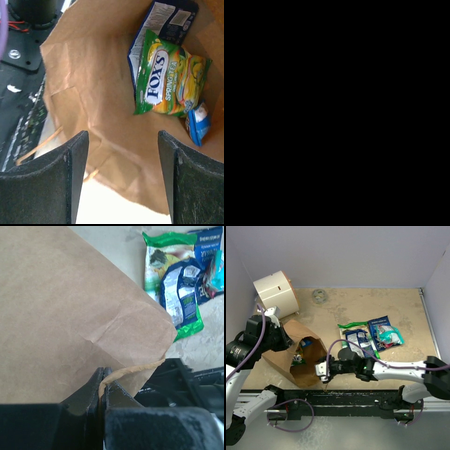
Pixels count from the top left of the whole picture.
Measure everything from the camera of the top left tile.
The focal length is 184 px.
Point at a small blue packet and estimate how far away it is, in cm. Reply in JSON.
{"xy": [199, 123], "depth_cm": 30.6}
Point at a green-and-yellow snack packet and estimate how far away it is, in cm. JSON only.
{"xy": [171, 80], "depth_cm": 33.4}
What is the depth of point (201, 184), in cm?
6.5
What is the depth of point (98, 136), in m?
0.257
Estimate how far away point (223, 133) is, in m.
0.297
